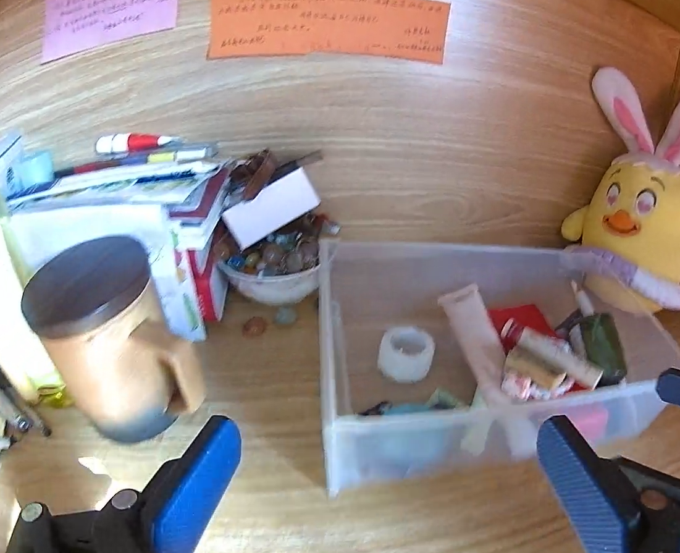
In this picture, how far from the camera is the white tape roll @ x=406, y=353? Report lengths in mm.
275 mm
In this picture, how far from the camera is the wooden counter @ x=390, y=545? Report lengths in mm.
171 mm
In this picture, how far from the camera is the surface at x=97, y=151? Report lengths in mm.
299 mm
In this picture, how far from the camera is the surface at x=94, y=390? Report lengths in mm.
181 mm
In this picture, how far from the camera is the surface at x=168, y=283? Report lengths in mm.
258 mm
